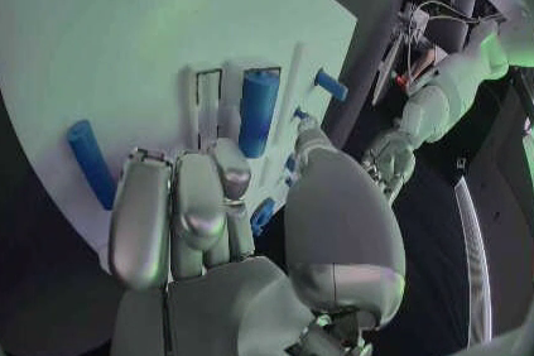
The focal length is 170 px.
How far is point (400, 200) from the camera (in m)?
1.108
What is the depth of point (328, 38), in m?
0.196
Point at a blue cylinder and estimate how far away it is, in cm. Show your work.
Pixel: (256, 110)
Edge pixels: (240, 110), (273, 114)
Apparent size = √((273 − 240)² + (114 − 110)²) = 33 px
True size ≈ 2.6 cm
Depth = focal length × true size / apparent size = 170 × 2.6 / 33 = 13.4 cm
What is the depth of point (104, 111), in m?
0.074
